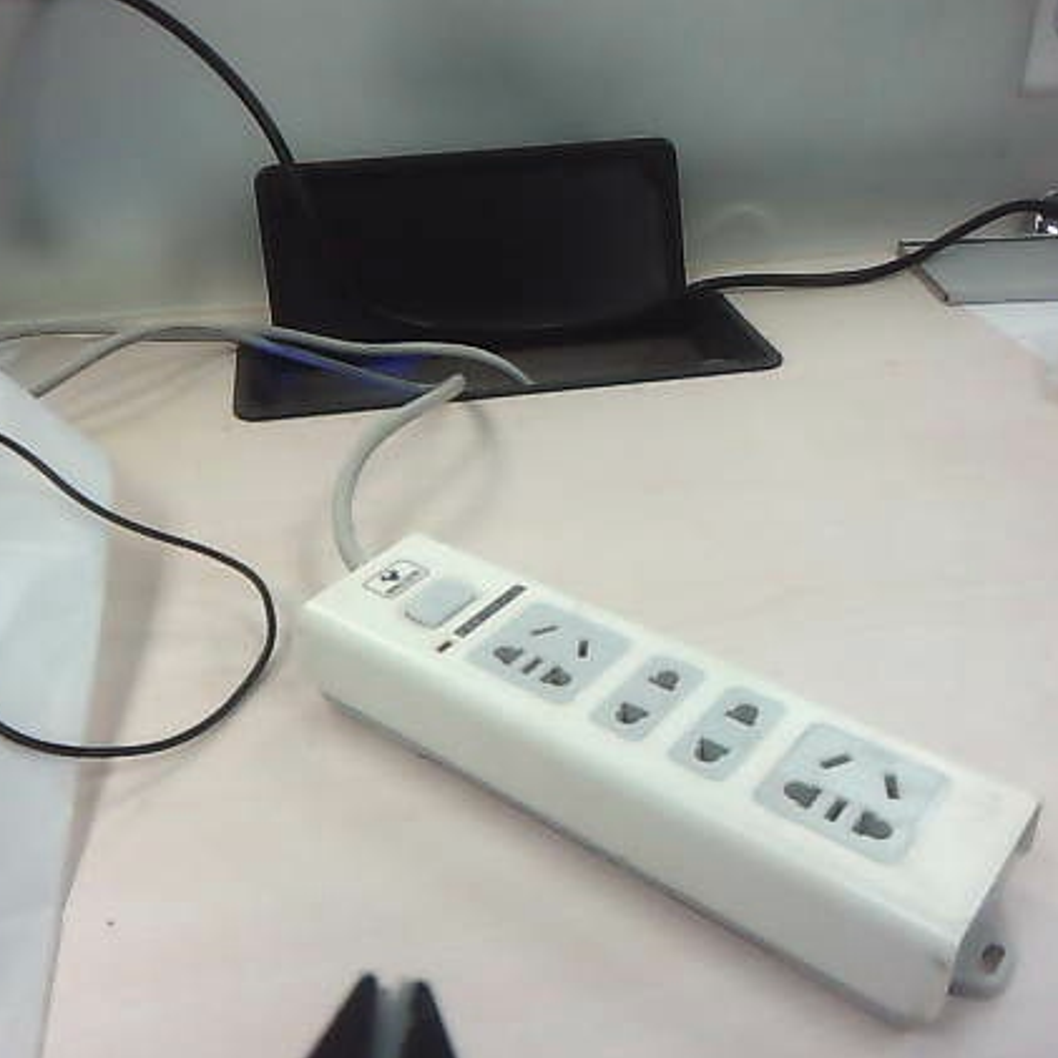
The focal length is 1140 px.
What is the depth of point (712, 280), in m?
0.642
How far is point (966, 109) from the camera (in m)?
0.650
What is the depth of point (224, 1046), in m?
0.251
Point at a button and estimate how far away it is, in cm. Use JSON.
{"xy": [446, 596], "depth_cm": 33.3}
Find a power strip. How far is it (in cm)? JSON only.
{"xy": [802, 828], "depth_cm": 25.3}
